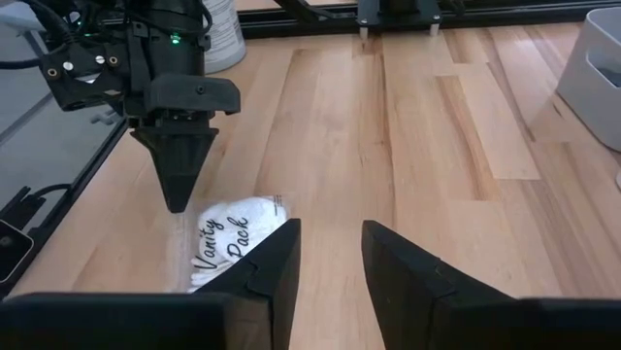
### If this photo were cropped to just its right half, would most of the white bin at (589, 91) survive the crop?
yes

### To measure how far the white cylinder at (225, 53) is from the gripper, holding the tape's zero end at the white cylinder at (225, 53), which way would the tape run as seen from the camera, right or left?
right

